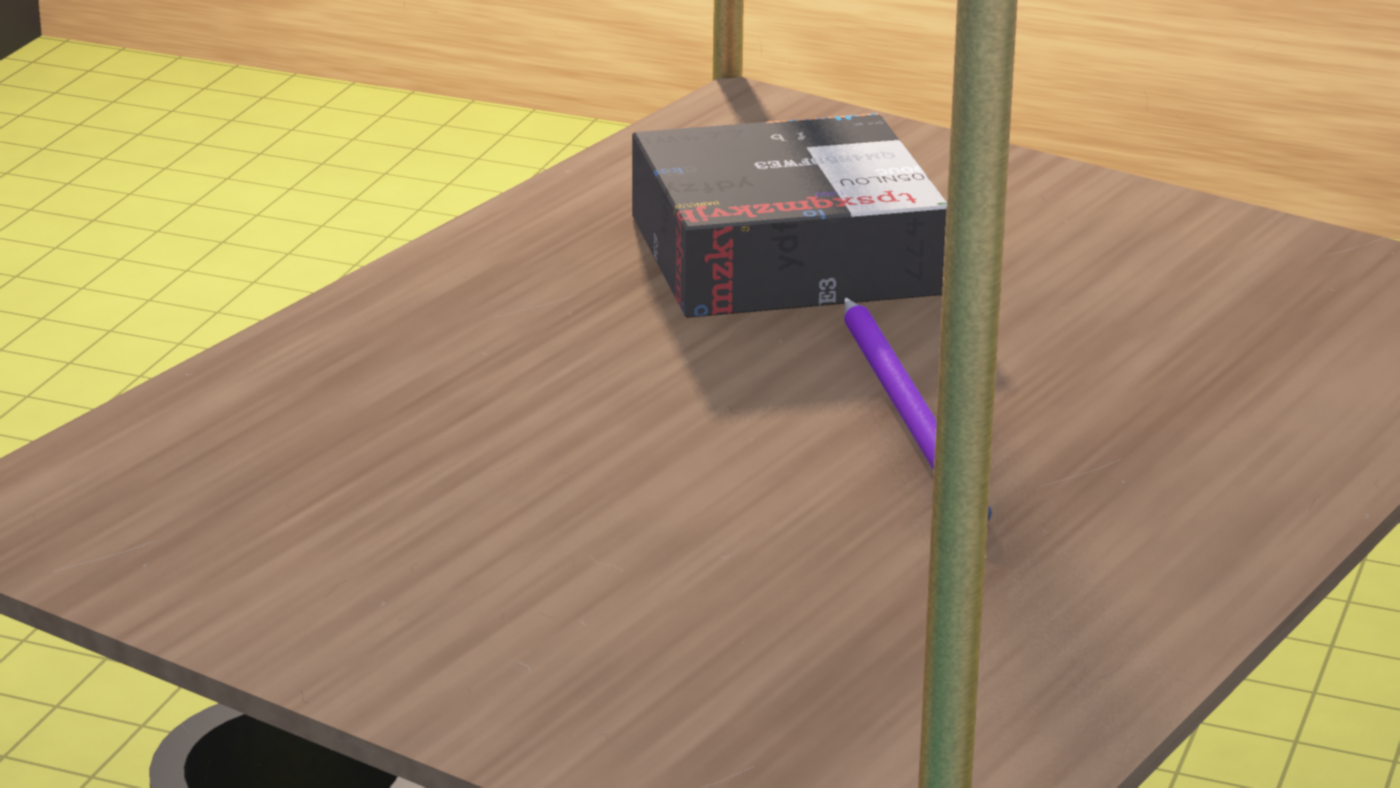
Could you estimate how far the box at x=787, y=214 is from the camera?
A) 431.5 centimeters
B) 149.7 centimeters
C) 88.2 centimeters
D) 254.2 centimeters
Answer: C
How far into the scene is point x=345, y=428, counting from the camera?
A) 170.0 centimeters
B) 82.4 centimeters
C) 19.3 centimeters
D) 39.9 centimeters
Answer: B
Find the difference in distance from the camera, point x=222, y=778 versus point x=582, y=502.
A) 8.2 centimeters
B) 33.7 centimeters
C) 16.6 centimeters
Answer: B
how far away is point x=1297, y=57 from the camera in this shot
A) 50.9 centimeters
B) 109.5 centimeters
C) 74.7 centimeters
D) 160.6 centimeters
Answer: D
